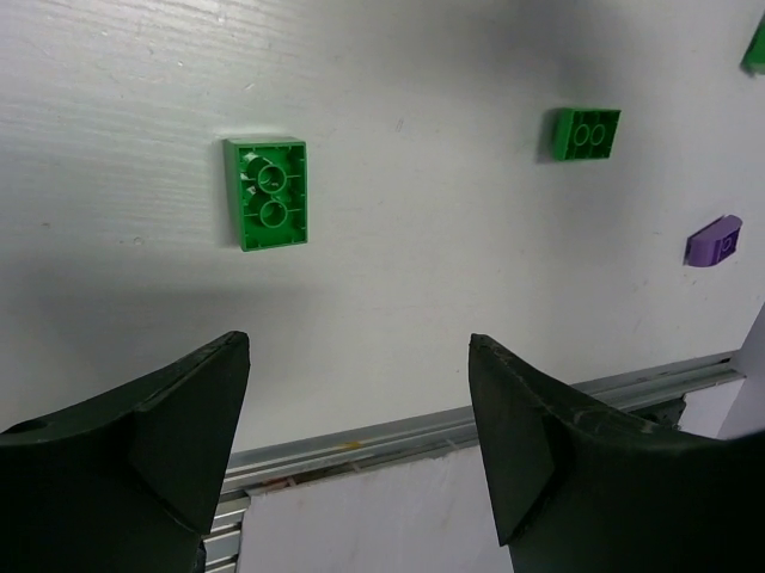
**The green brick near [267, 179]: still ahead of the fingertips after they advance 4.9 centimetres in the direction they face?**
Yes

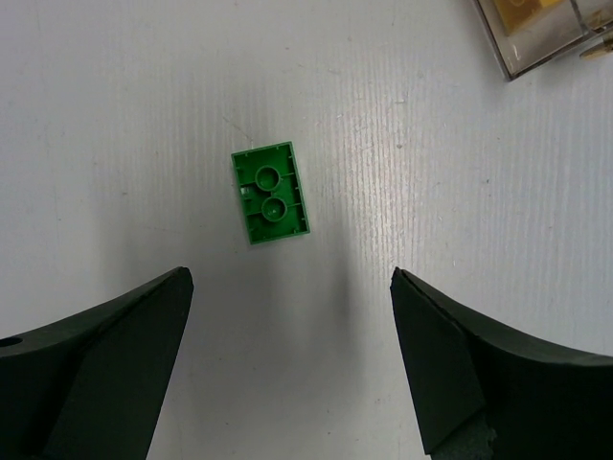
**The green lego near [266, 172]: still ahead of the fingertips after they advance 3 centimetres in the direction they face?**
Yes

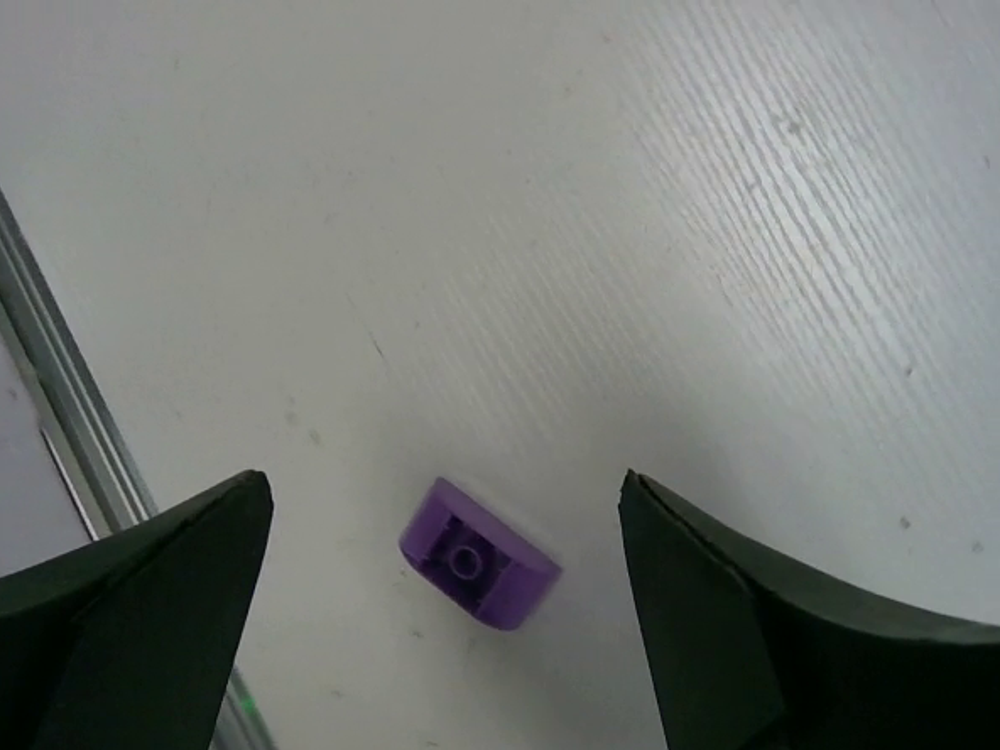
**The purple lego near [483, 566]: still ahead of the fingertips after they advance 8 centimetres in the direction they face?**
No

